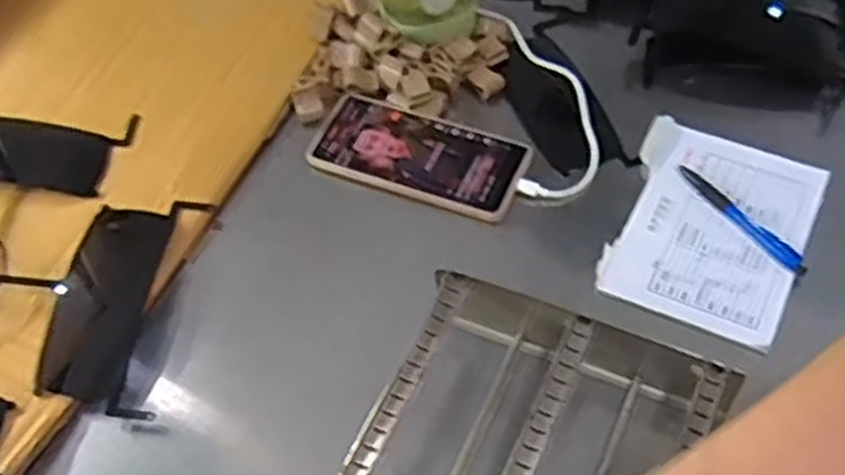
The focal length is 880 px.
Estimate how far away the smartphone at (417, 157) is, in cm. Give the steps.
Edges: (321, 127), (517, 185)
True span across the line of sight: about 15.9 cm
Apparent span = sqrt((517 - 321)^2 + (185 - 127)^2) = 204 px
Distance = focal length * true span / apparent span = 880 * 15.9 / 204 = 68.6 cm
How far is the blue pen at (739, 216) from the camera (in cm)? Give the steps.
Edges: (679, 172), (805, 271)
True span across the line of sight: about 12.0 cm
Apparent span = sqrt((805 - 679)^2 + (271 - 172)^2) = 160 px
Distance = focal length * true span / apparent span = 880 * 12.0 / 160 = 66.0 cm
